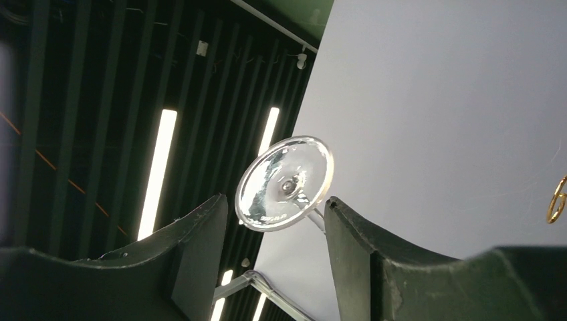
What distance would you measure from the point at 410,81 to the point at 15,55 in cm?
158.4

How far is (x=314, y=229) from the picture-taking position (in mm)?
911

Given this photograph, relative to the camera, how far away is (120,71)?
1.588m

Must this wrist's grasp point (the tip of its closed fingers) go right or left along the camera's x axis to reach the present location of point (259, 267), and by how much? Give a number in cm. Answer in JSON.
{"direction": "left", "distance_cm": 7.3}

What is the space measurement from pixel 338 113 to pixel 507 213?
0.484 meters

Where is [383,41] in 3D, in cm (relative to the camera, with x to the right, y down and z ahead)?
(28.3, -33.7, 78.8)

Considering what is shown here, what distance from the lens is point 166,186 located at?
82.88 inches

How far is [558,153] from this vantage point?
0.593 metres

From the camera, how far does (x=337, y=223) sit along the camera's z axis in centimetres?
11.4

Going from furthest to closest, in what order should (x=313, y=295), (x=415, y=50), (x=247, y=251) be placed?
(x=247, y=251), (x=313, y=295), (x=415, y=50)

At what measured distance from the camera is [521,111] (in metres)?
0.624

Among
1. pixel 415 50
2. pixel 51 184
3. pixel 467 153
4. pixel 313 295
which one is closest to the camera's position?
pixel 467 153

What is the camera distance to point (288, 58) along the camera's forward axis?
2.486m

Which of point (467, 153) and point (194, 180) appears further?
point (194, 180)

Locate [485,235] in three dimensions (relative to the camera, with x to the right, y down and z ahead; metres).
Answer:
(0.480, 0.166, 0.670)

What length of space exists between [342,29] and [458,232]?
63.9 cm

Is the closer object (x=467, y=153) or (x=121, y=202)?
(x=467, y=153)

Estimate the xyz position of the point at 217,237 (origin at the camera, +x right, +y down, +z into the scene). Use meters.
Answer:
(-0.026, 0.031, 0.122)

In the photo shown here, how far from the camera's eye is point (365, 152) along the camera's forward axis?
827 mm

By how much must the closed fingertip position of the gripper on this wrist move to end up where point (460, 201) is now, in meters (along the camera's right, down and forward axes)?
(0.441, 0.073, 0.548)

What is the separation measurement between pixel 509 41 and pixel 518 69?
66 mm

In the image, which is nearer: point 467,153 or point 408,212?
point 467,153

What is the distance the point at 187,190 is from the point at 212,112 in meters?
0.640

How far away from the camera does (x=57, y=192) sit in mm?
1578

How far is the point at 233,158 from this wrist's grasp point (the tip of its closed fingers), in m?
2.373

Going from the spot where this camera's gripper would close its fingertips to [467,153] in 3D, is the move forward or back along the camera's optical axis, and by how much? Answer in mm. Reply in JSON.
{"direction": "forward", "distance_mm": 536}

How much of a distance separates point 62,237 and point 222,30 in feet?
5.384
